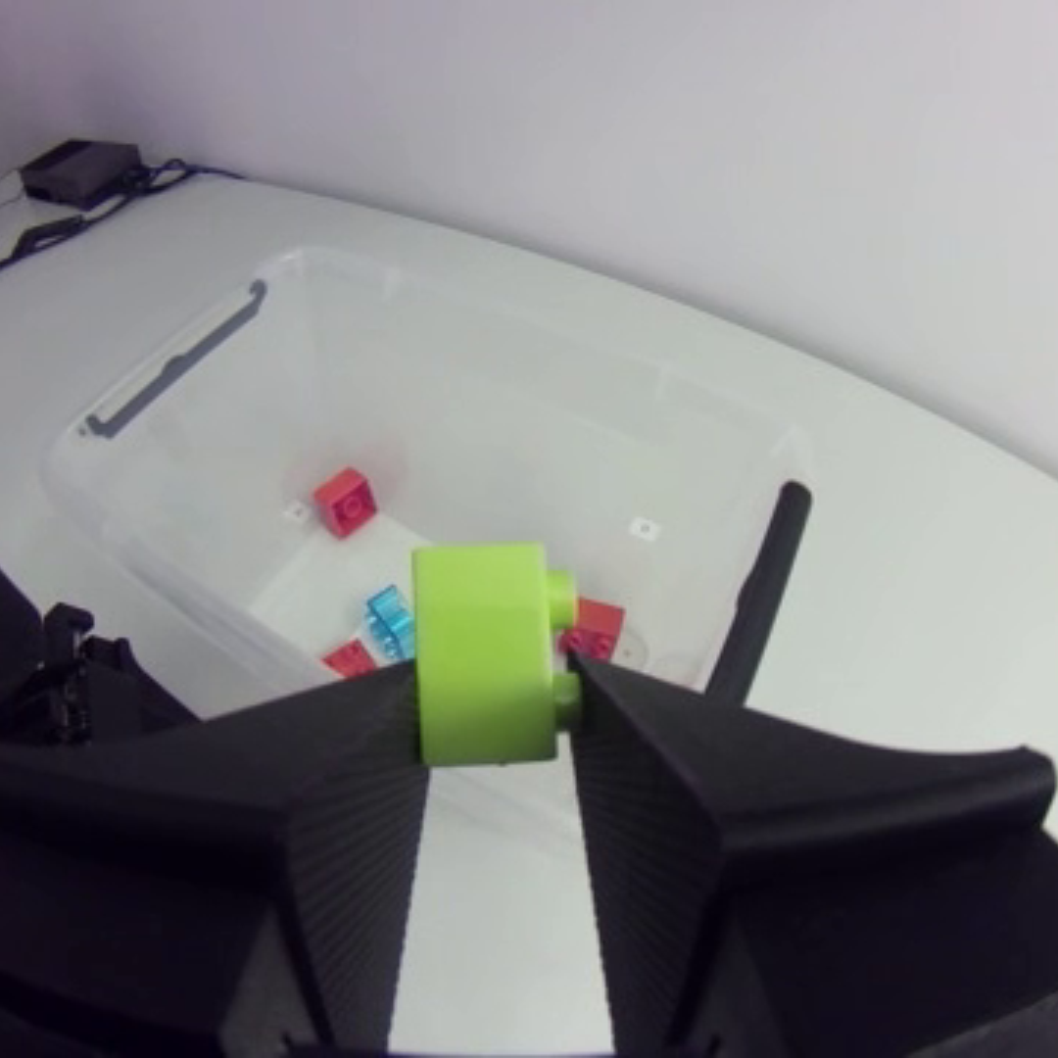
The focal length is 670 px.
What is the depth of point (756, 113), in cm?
44.8
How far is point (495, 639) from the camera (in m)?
0.097
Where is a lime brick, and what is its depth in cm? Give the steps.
Pixel: (489, 648)
Endpoints: (494, 545), (501, 762)
Apparent size = √((501 − 494)² + (762 − 545)²) = 217 px
Real size ≈ 3.2 cm
Distance = focal length × real size / apparent size = 670 × 3.2 / 217 = 9.9 cm
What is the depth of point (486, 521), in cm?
38.6
